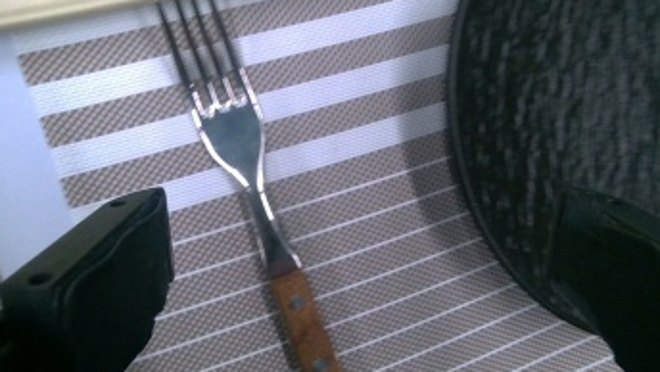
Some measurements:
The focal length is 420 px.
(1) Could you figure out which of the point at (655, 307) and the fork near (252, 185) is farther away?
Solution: The fork near (252, 185) is more distant.
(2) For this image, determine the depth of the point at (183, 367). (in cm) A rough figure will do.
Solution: I'd estimate 16 cm.
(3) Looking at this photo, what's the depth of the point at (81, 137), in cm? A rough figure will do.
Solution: Close to 15 cm.
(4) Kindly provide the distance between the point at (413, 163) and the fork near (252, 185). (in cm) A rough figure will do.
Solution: Just about 7 cm.
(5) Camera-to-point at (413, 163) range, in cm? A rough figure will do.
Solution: I'd say 17 cm.
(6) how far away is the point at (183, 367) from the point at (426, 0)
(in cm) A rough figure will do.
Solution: Around 18 cm, point to point.
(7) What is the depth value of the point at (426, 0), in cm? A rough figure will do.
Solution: The point at (426, 0) sits about 17 cm away.
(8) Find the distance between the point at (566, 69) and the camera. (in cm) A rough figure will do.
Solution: It's roughly 18 cm from the lens.
